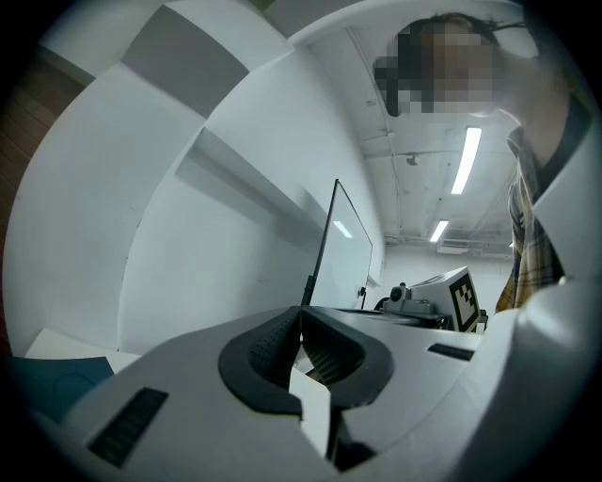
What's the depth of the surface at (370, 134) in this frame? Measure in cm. 148.1
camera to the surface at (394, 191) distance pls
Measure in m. 2.299
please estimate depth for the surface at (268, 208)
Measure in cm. 75.5
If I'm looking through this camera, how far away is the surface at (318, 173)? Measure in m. 0.884
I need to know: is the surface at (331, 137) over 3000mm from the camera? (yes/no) no
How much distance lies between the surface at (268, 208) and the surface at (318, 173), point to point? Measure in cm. 41.4
